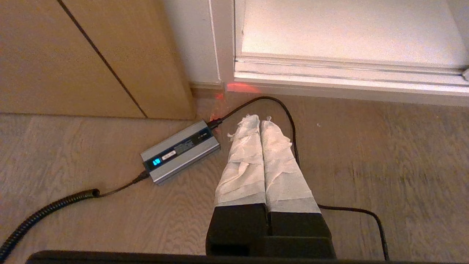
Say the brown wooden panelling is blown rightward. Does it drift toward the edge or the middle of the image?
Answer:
the middle
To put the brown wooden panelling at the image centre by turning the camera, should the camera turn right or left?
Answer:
left
